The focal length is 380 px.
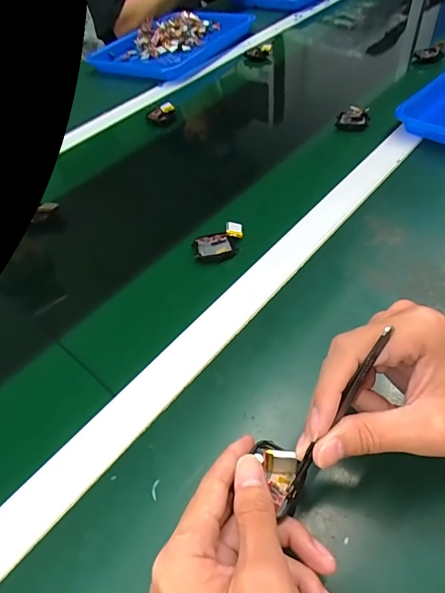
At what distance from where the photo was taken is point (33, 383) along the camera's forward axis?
503 millimetres

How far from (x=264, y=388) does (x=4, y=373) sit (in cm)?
83.8

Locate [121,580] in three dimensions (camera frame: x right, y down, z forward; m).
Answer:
(-0.063, 0.177, 0.239)

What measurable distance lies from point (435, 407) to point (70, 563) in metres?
0.24

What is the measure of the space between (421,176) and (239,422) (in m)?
0.39

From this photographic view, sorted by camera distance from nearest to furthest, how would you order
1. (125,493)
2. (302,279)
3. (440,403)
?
1. (440,403)
2. (125,493)
3. (302,279)

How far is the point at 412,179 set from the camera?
1.555 ft

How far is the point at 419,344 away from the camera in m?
0.20

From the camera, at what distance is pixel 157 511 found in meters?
0.26

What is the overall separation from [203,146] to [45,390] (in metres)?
1.07

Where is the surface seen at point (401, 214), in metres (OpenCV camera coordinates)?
(0.206, -0.094, 0.435)

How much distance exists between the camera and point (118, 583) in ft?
0.78

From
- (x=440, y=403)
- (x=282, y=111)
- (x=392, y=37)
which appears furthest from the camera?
(x=282, y=111)

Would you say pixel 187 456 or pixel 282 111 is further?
pixel 282 111

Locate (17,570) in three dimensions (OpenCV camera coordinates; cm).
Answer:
(-13.2, 17.6, 24.9)

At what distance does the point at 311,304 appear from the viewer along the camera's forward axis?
35.7 centimetres

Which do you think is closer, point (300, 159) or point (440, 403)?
point (440, 403)

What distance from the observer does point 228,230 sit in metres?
0.43

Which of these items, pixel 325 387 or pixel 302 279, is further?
pixel 302 279

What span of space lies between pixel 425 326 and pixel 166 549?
6.82 inches

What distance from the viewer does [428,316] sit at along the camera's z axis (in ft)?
0.67

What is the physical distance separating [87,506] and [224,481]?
0.11 m

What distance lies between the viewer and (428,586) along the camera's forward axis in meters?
0.22
